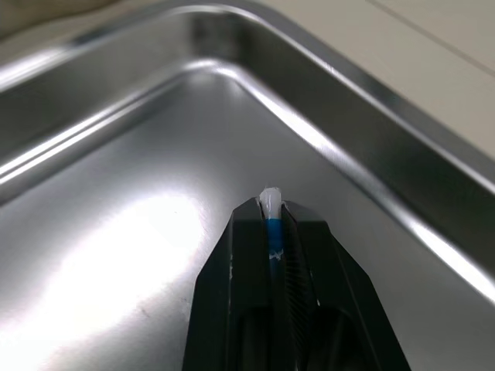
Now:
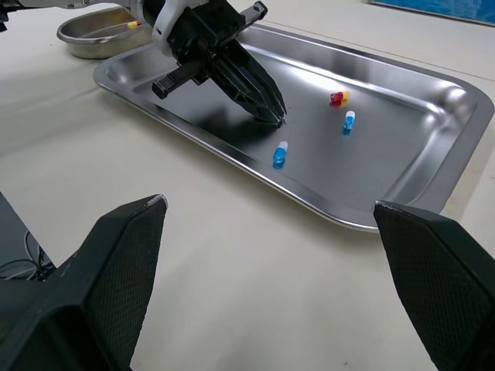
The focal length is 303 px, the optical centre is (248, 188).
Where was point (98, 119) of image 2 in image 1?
out of view
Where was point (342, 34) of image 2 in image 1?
[452, 54]
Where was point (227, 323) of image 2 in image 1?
out of view
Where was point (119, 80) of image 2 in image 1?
out of view
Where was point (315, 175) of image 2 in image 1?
out of view
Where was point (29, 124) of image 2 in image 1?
out of view
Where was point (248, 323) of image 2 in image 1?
out of view
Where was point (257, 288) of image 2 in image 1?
out of view
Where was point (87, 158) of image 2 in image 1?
out of view
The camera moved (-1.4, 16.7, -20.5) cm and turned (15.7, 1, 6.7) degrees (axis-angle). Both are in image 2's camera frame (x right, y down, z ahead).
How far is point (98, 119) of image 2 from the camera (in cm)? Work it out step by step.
Match in image 1: out of view, so can't triangulate
Depth ≈ 26.8 cm
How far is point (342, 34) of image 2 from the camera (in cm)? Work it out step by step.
Match in image 1: (452, 54)
Lens distortion: small
Without the rotation = (452, 54) rotated by (-15.7, -1, -6.7) degrees = (417, 125)
Shift in y = 125 - 34 = 91 px
Pixels from centre = 125 - 188 = -63 px
Depth = (focal length × move down - pixels from centre × move ahead) / shift = (303 × 16.7 - (-63) × (-20.5)) / 91 = (5060.1 - 1291.5) / 91 = 3768.6 / 91 = 41.4 cm
